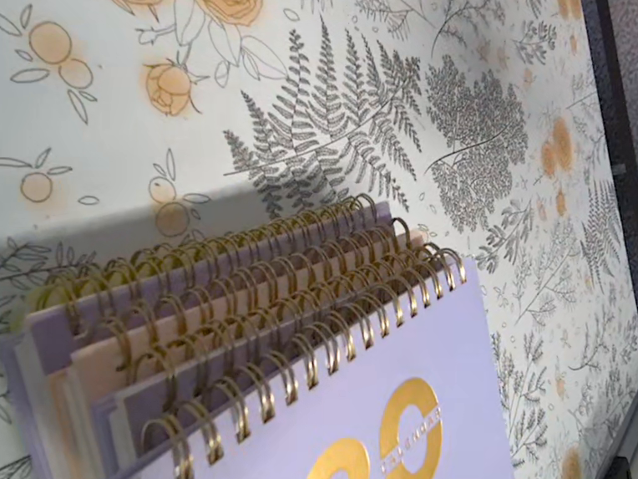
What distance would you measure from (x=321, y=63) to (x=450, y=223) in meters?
0.125

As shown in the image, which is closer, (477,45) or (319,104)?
(319,104)

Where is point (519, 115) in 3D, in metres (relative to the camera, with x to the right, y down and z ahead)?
(0.160, -0.091, 0.431)

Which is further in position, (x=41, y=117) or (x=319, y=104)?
(x=319, y=104)

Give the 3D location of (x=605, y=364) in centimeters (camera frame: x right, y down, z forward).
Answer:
(27.5, 11.2, 50.6)

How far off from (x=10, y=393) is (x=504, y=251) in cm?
31.4

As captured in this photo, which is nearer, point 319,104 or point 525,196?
point 319,104

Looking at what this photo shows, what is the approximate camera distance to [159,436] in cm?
13.1

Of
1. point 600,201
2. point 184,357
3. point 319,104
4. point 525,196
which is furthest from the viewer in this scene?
point 600,201

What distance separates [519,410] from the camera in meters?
0.377

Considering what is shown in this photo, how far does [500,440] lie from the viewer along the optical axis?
0.224 m

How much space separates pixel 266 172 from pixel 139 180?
57 mm

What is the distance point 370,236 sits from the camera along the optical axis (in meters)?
0.225

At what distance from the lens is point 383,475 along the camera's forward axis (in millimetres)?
168

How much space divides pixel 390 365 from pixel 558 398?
0.311 meters

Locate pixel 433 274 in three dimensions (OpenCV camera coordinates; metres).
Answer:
(0.043, 0.012, 0.201)

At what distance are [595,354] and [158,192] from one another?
17.53 inches

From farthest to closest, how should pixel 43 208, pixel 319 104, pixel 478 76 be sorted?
pixel 478 76, pixel 319 104, pixel 43 208

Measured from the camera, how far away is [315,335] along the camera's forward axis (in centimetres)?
16.2

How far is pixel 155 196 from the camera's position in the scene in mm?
202

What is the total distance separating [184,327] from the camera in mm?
157

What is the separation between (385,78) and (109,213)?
0.173m

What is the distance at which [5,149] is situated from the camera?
0.561 ft
